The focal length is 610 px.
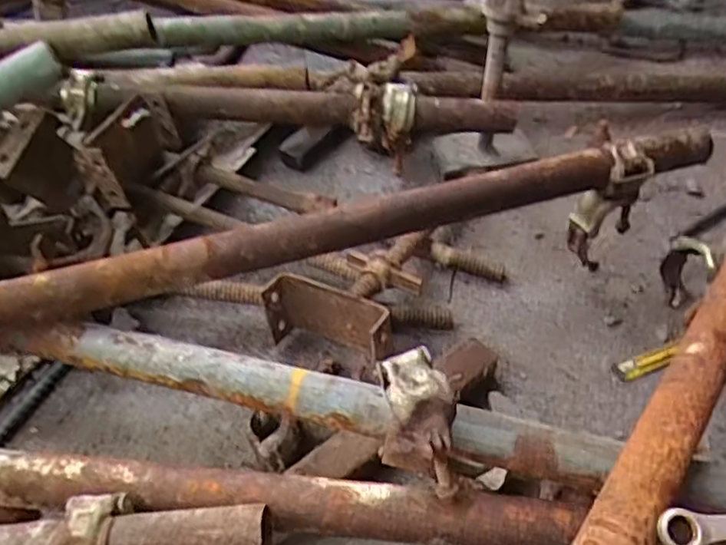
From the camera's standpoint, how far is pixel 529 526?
52.6cm

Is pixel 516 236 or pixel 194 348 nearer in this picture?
pixel 194 348

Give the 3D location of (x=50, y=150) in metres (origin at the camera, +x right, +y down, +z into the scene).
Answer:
(-0.405, -0.158, 0.785)

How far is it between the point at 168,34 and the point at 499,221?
2.073 ft

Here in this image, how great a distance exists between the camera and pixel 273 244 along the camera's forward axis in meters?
0.636

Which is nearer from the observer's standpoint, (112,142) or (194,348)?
(194,348)

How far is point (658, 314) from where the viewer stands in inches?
31.35

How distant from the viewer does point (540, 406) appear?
711 mm

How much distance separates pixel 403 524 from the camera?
1.723ft

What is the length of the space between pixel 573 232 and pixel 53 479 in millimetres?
648

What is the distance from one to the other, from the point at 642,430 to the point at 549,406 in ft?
0.720

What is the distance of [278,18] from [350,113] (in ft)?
1.021

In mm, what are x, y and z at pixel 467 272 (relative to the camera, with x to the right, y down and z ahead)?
(146, -1, 843)

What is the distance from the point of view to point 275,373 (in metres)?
0.581

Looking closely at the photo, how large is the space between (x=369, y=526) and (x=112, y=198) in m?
0.536

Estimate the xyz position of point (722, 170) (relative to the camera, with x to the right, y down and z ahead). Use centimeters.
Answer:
(59.4, -16.9, 99.9)

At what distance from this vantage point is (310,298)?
2.428 feet

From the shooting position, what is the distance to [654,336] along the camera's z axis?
777 millimetres

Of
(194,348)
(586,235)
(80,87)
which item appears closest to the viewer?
(194,348)

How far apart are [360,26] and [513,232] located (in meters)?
0.432

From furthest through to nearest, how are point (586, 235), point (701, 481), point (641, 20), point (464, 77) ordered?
point (641, 20)
point (464, 77)
point (586, 235)
point (701, 481)

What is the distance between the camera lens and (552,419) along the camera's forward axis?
0.700 metres

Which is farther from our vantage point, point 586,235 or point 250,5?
point 250,5
